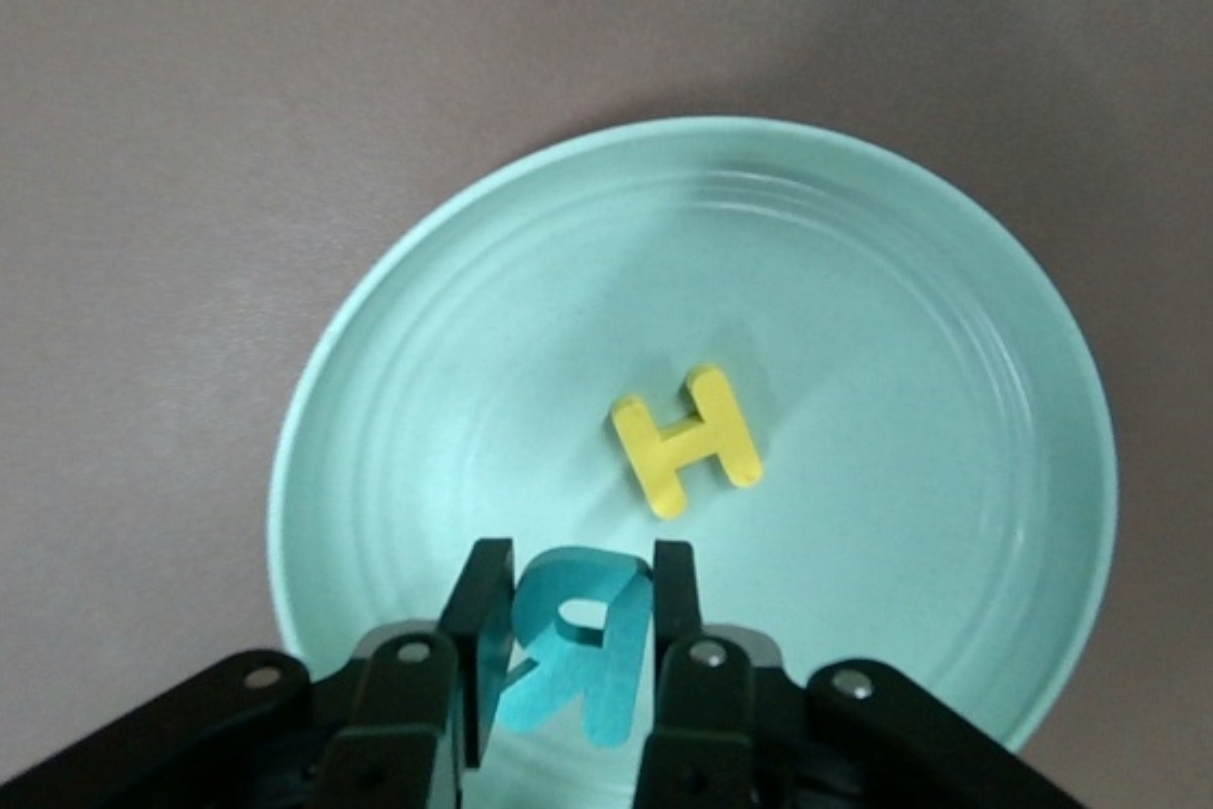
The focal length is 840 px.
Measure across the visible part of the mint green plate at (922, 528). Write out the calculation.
Physical size: about 18.6 cm
Edges: (305, 372), (1112, 456)
Apparent size = sqrt((1112 - 305)^2 + (456 - 372)^2) = 811 px
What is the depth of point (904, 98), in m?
0.208
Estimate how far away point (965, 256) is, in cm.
19.2
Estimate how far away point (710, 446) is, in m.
0.206
